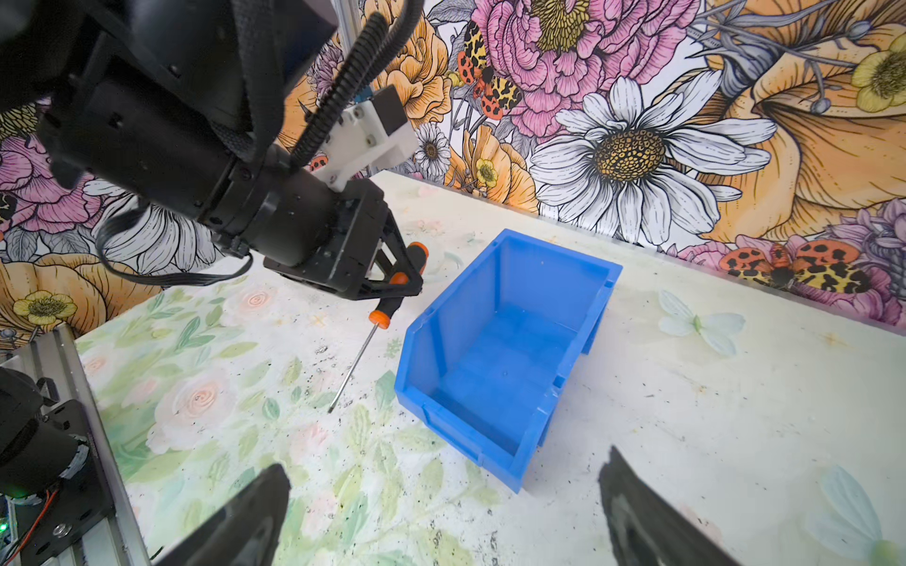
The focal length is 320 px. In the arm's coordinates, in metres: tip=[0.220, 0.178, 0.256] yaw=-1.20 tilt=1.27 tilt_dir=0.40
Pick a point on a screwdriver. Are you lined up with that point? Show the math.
Screwdriver: at (416, 252)
Spot straight below the gripper: below the picture
Gap right in the picture ≈ -0.028 m
Gap up in the picture ≈ 0.195 m
Picture right, in the arm's axes = (cos(yaw), sin(yaw)) = (cos(-1.20), sin(-1.20)) = (0.362, -0.932)
Picture up, in the arm's axes = (-sin(yaw), cos(yaw)) = (0.932, 0.362)
Move = gap right × picture right + gap up × picture up = -0.028 × (0.362, -0.932) + 0.195 × (0.932, 0.362) = (0.172, 0.097) m
Goal = tip + move = (0.220, 0.178) + (0.172, 0.097) = (0.392, 0.275) m
Length of the move = √(0.172² + 0.097²) = 0.197 m
Lined up (within 0.02 m)? 0.197 ≥ 0.02, so no
